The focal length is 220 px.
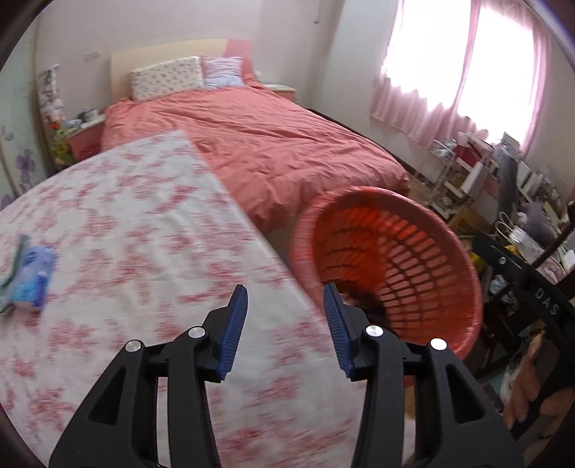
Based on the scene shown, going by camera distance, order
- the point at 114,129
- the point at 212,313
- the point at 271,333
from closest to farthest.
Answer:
the point at 212,313, the point at 271,333, the point at 114,129

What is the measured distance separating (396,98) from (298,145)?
1845 mm

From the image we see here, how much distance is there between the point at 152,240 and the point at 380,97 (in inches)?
106.46

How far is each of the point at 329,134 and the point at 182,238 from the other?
45.29 inches

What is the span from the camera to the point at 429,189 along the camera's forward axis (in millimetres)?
1881

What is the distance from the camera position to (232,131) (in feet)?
3.365

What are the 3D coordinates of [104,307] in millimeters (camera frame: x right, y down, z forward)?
(-157, 62, 135)

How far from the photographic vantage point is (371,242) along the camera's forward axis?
0.390 metres

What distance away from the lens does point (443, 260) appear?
0.300 metres

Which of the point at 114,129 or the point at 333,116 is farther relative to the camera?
the point at 333,116

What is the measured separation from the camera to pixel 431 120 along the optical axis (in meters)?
1.639

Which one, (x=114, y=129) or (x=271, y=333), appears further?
(x=114, y=129)

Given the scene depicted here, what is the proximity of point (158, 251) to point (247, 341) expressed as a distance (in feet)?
0.388

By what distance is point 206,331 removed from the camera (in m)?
0.074

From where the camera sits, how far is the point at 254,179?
0.703 m

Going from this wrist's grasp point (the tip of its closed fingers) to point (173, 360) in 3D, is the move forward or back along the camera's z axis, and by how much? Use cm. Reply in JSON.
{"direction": "back", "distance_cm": 7.3}

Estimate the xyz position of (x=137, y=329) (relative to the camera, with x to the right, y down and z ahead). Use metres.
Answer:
(-0.117, 0.074, 0.133)

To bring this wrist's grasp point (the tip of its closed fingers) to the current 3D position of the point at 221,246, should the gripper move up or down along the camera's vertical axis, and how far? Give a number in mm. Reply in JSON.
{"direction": "up", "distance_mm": 24}

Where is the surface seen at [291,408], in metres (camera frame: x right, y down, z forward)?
(0.003, 0.118, 0.117)

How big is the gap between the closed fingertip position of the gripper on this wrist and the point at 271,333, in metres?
0.047

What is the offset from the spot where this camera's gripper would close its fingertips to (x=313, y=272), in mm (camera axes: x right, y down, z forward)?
(26, 1, 79)

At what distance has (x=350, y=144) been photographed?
1.076m

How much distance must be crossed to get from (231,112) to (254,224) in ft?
3.276

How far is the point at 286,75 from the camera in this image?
2357 mm

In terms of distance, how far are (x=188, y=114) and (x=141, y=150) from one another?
1115 millimetres

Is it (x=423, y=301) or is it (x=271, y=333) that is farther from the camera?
(x=423, y=301)

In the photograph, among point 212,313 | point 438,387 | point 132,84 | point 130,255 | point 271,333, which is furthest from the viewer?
point 132,84
